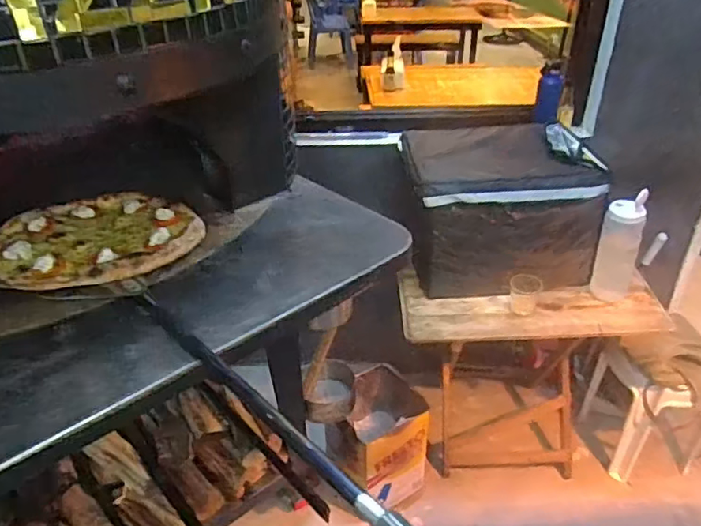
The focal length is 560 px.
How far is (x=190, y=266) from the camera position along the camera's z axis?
84.3cm

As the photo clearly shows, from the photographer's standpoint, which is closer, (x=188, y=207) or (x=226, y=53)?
(x=226, y=53)

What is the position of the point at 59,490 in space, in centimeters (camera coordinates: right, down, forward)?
(-71.0, 55.4, 137.6)

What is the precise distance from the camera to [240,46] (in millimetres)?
681

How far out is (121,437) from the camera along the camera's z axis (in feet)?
4.880

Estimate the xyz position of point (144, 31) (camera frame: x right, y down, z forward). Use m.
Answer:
(-0.208, -0.234, 0.568)

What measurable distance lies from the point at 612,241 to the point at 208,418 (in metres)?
1.174

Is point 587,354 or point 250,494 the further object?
point 587,354

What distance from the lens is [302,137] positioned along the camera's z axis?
182.1 centimetres

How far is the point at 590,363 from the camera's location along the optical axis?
203.3cm

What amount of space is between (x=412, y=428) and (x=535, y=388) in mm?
787

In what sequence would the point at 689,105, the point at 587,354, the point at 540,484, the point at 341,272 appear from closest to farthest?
1. the point at 341,272
2. the point at 689,105
3. the point at 540,484
4. the point at 587,354

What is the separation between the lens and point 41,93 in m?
0.534

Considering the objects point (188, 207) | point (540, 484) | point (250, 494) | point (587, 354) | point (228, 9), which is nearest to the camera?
point (228, 9)

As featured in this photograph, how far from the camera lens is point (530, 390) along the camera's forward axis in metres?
2.195

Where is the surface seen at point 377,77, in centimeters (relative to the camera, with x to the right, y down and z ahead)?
(11.9, -81.2, 247.3)

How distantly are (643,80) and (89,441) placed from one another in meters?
1.865

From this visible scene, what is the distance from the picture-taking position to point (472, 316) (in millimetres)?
1512

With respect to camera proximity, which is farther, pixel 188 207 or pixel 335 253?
pixel 188 207

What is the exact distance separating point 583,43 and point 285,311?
1.414 m

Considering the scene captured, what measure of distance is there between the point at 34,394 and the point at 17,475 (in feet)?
2.784

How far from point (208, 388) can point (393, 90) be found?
5.118 ft

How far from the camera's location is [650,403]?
1.654 meters
